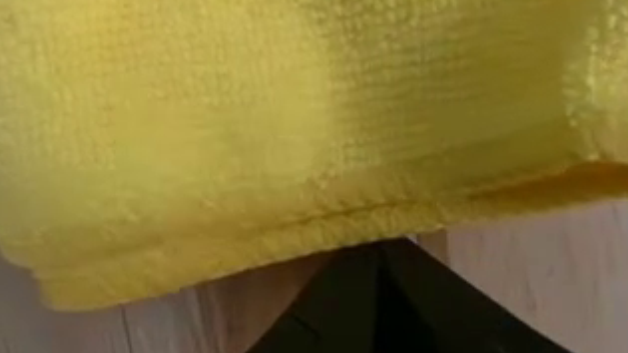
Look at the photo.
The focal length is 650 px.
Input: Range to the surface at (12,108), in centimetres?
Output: approx. 9.0 cm
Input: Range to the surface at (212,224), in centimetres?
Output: approx. 9.3 cm
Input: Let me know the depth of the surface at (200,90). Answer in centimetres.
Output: approx. 9.3 cm
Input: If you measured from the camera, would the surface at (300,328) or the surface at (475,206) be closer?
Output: the surface at (300,328)
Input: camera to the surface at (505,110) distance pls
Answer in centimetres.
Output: approx. 8.8 cm
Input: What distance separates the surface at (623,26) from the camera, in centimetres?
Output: approx. 8.2 cm
